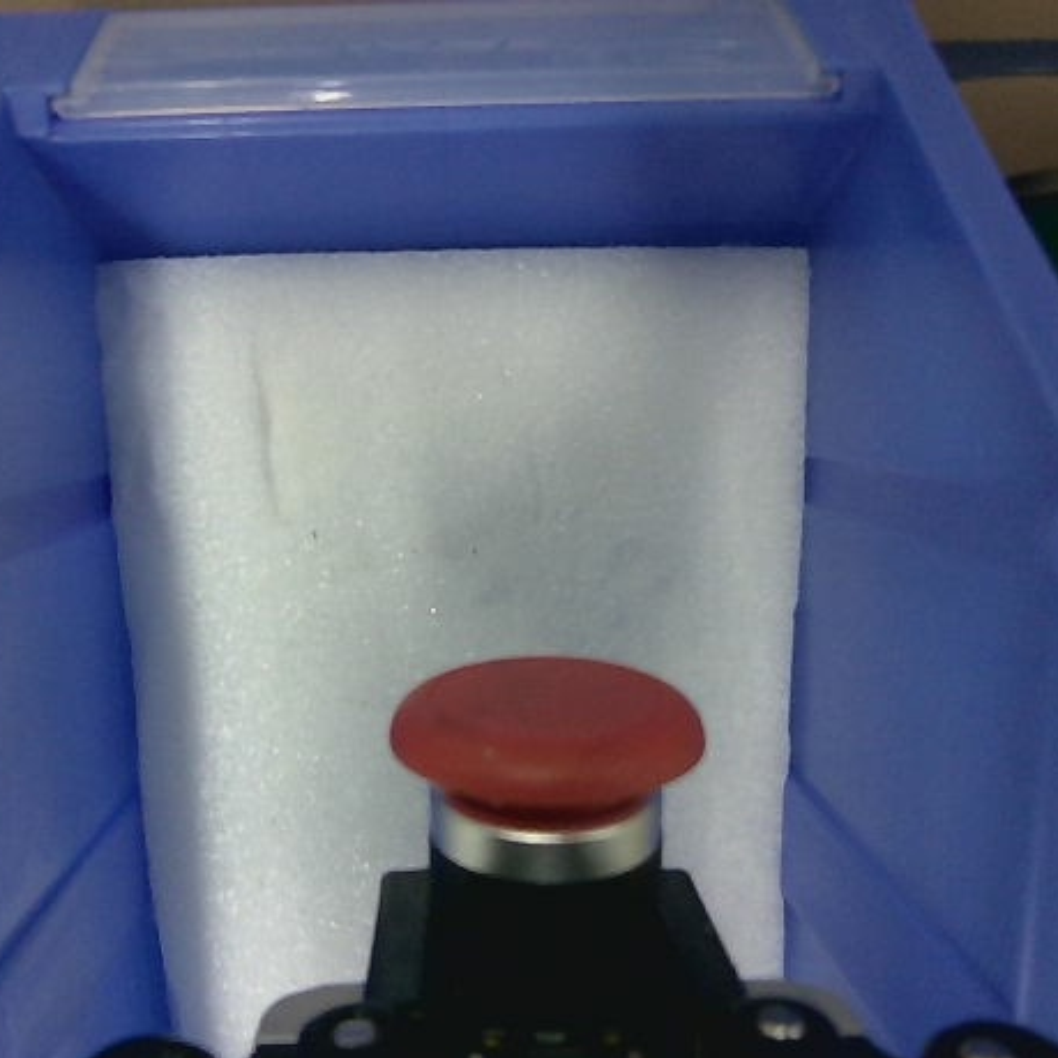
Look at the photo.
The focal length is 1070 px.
Roughly how long would you say the red-capped button is? 4.1 centimeters.
